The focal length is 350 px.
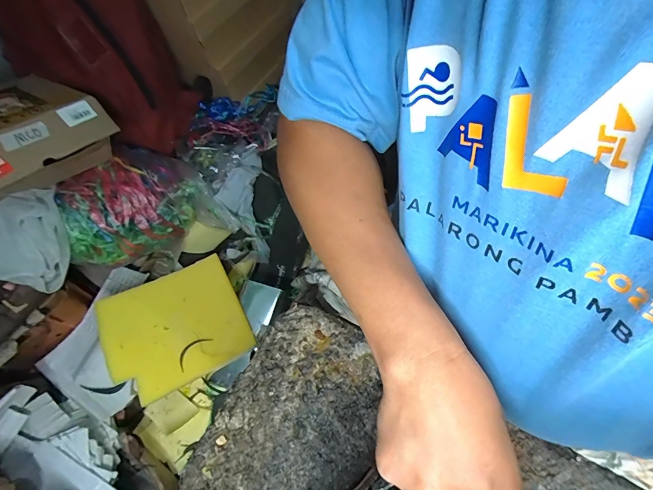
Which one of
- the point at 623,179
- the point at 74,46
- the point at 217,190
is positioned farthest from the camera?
the point at 217,190

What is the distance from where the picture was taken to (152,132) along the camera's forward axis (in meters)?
0.76

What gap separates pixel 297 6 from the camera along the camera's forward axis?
2.753ft

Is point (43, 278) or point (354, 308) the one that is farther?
point (43, 278)

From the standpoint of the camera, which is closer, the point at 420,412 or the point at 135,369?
the point at 420,412

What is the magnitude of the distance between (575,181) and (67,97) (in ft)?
2.42

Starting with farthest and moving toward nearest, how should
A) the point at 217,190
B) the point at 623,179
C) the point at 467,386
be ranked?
the point at 217,190 → the point at 467,386 → the point at 623,179

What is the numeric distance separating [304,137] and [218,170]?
601 millimetres

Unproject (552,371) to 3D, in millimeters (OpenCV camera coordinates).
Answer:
(143, 80, 221)

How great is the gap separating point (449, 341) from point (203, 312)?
62.6cm

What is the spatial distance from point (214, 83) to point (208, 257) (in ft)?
1.43

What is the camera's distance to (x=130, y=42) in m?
0.76

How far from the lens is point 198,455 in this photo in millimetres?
357

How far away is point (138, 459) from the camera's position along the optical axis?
69.2 cm

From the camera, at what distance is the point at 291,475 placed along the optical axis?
0.35 meters

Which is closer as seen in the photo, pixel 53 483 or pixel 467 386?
pixel 467 386

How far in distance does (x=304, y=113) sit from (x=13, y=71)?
2.430 ft

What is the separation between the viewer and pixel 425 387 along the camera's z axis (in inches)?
8.50

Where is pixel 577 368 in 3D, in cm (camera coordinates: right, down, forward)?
(14.4, 7.1, 20.0)

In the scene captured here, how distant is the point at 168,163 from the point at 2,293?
387 mm

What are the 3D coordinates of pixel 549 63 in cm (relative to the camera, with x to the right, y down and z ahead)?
(9.3, -7.5, 14.6)

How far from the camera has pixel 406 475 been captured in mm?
215

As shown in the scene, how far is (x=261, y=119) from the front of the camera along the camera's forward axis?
0.92 metres
